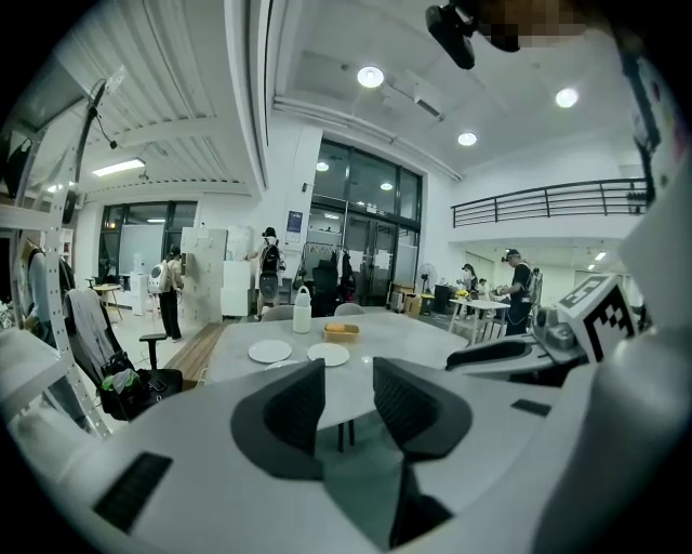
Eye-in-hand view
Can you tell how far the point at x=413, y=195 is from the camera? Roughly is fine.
I'd say 4.5 meters.
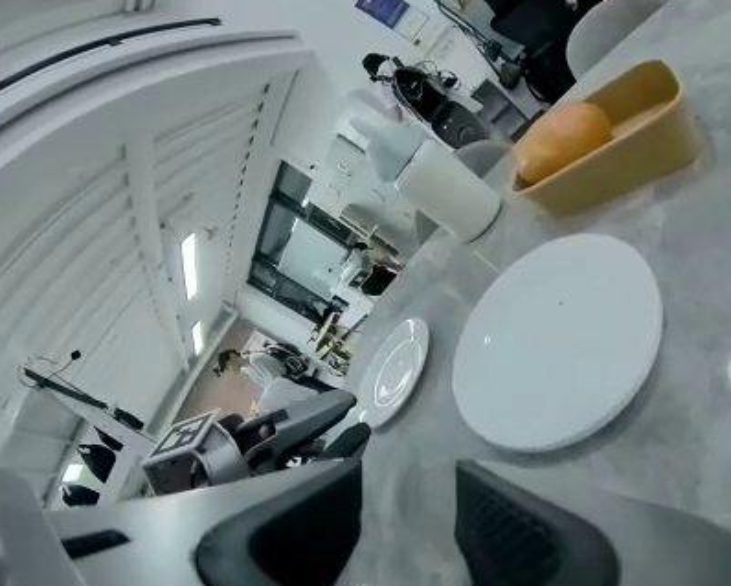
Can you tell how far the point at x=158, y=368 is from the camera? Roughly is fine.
I'd say 4.0 meters.
